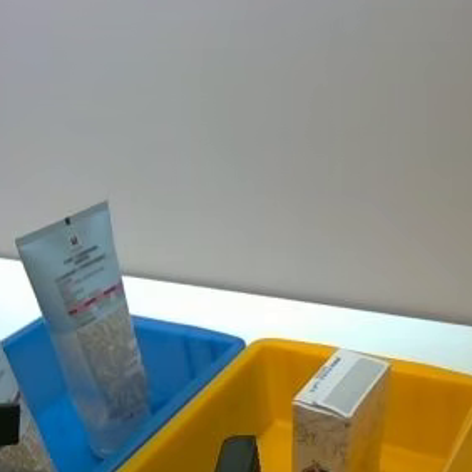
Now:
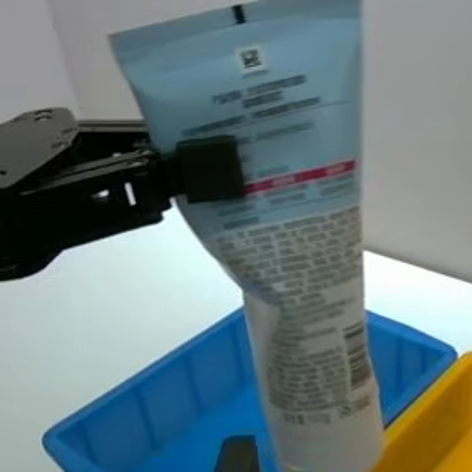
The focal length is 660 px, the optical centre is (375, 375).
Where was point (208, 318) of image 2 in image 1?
out of view
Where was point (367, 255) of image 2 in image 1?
[161, 280]
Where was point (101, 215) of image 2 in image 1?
moved
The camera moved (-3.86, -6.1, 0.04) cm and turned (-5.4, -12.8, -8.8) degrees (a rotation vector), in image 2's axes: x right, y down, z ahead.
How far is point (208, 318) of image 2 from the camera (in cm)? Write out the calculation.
Match in image 1: out of view, so can't triangulate
Depth by eye: about 66.1 cm
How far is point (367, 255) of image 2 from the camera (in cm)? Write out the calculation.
Match in image 1: (161, 280)
Lens distortion: small
With the camera's turn undone = (161, 280) rotated by (5.4, 12.8, 8.8) degrees = (333, 201)
Parallax in y = 201 - 255 = -54 px
Pixels from centre = 201 - 375 = -174 px
Depth = (focal length * move down - pixels from centre * move ahead) / parallax = (660 * (-6.1) - (-174) * 0.04) / (-54) = (-4026 - (-6.96)) / (-54) = -4019.04 / (-54) = 74.4 cm
